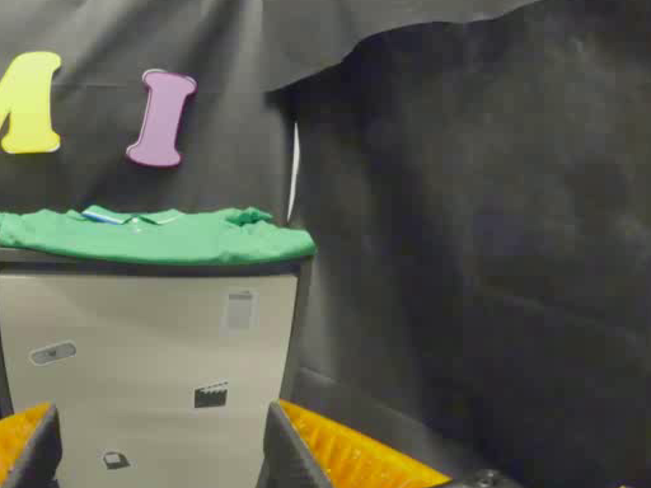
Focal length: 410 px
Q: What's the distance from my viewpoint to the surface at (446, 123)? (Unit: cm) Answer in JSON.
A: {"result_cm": 62.3}
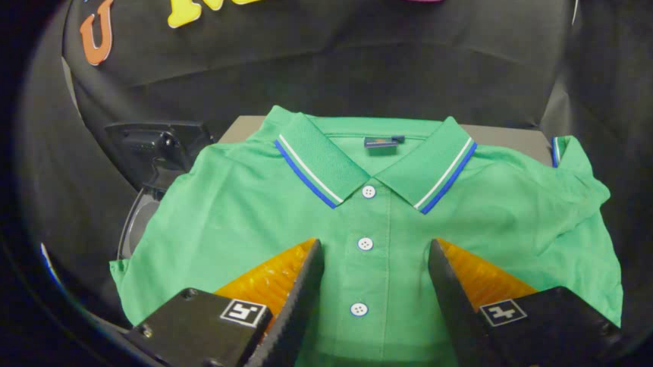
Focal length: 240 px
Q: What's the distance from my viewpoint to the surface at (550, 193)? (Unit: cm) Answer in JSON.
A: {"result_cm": 11.7}
